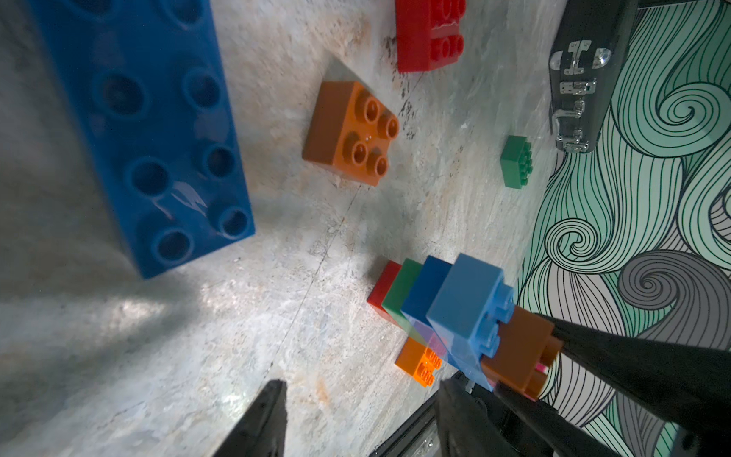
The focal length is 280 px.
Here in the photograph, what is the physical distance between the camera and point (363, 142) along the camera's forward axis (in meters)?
0.118

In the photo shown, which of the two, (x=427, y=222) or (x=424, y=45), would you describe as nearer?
(x=424, y=45)

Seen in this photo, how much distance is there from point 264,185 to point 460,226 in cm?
23.1

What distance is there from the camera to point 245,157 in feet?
0.340

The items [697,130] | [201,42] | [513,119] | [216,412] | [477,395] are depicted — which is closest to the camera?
[201,42]

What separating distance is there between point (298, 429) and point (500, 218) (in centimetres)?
36.1

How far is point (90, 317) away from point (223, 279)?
3.8 centimetres

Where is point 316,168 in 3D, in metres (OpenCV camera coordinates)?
(-0.023, -0.026, 0.130)

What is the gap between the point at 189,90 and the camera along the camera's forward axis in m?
0.067

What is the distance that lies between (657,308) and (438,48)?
0.777 m

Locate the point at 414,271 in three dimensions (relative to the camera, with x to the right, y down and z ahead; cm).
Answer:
(3.0, 2.4, 17.3)

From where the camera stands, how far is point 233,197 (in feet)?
0.272

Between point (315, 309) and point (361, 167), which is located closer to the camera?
point (361, 167)

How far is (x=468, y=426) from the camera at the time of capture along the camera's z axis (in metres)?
0.072

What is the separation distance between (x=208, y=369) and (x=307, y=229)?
0.220ft

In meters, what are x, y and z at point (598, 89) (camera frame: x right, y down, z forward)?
(0.333, -0.186, 0.410)

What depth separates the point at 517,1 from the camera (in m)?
0.258

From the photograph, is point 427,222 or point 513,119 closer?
point 427,222

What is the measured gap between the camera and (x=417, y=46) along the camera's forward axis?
144 millimetres

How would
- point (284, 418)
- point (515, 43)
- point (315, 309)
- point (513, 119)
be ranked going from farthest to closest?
point (513, 119) > point (515, 43) > point (315, 309) > point (284, 418)

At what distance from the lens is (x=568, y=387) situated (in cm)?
68.1

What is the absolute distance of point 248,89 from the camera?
0.323 feet

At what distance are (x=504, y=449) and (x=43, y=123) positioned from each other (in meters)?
0.126
